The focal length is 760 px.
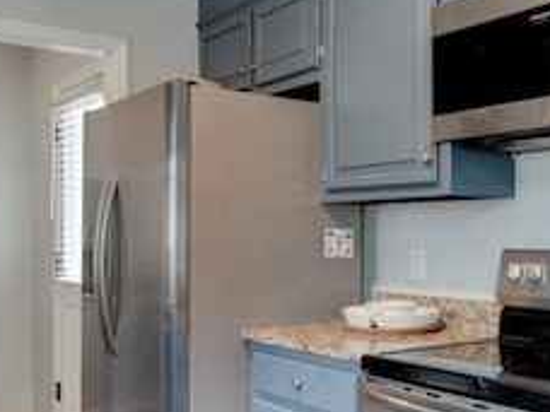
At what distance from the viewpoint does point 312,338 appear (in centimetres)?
229

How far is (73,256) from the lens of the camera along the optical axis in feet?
13.6

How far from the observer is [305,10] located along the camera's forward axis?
280 cm

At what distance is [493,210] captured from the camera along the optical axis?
2.40m

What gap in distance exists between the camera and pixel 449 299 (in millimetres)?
2496

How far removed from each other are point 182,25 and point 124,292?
1.38 m

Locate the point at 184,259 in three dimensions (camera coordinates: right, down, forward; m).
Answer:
(-0.28, 0.17, 2.40)

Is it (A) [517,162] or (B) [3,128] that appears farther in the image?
(B) [3,128]

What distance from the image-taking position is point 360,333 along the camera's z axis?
238cm

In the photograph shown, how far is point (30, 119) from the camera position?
15.5 ft

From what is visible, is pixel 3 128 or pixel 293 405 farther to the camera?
pixel 3 128

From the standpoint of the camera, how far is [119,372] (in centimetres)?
272

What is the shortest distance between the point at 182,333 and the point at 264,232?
0.44 metres

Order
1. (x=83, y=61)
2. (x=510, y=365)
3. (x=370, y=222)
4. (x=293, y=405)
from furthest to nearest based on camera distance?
(x=83, y=61) > (x=370, y=222) > (x=293, y=405) > (x=510, y=365)

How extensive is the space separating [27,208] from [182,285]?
260 centimetres

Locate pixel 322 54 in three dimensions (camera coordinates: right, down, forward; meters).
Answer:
(0.17, -0.53, 2.67)

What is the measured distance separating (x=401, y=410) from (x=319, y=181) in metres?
1.06

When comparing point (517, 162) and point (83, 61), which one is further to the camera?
point (83, 61)

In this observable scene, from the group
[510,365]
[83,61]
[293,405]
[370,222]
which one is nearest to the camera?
[510,365]

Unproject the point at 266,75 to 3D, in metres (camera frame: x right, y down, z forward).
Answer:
(-0.03, -0.50, 2.98)

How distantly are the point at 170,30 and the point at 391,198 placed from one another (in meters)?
1.54

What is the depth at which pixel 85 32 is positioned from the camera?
323cm

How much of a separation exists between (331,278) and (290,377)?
1.69 ft
